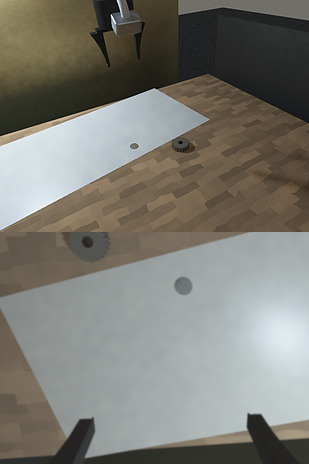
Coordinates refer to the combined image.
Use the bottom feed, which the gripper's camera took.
in-plane offset from the gripper's centerline to the gear: left 3.9 in, then up 3.0 in
depth of the coin: 12.4 in
the coin left/right from fingers: right 0.7 in
the gear forward distance from tips along the tool axis: 8.6 in
gripper line to the coin, vertical (wrist cam): up 1.0 in
